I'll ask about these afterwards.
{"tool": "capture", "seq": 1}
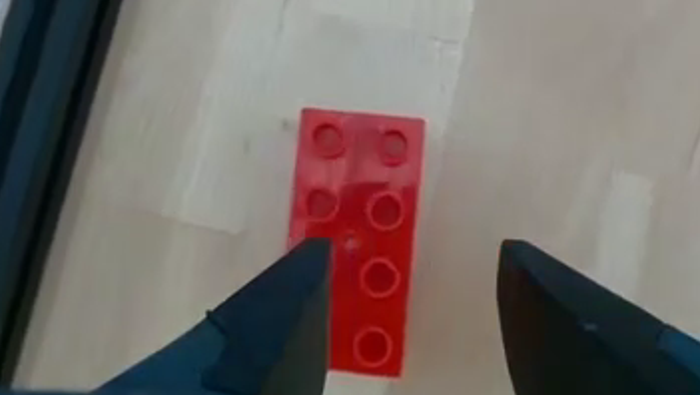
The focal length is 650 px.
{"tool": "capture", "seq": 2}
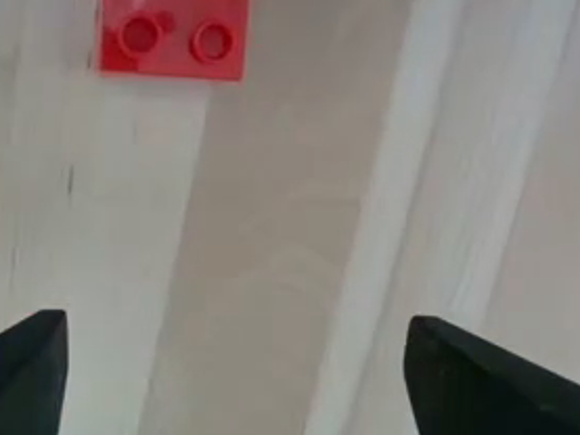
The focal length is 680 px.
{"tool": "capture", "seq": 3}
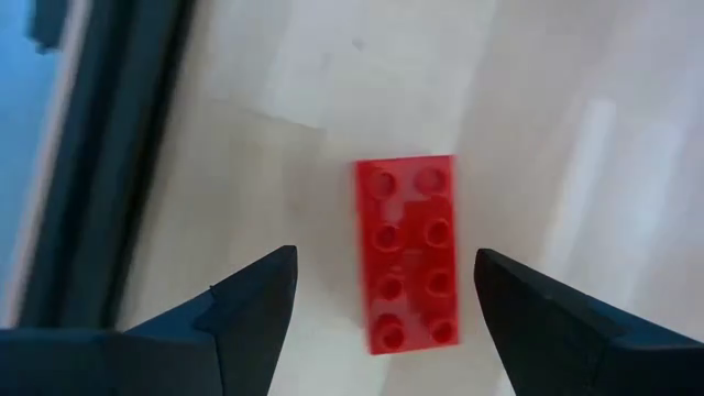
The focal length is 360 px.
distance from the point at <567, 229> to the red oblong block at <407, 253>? 70 millimeters.
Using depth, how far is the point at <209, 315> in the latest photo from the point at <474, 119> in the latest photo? 110 millimeters.
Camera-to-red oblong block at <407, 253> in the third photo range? 115 millimeters.
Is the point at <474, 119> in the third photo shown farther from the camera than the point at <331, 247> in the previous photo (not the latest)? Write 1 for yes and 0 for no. 0
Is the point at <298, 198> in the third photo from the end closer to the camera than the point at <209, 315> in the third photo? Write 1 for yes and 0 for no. 0
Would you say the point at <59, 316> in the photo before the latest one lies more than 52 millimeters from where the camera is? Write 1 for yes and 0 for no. 1
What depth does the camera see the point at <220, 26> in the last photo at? 120 millimeters.
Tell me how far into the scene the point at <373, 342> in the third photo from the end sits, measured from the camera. 159 millimeters.
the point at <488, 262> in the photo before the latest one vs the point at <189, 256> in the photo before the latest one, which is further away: The point at <488, 262> in the photo before the latest one.
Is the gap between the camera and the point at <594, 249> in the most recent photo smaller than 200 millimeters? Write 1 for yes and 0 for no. 1
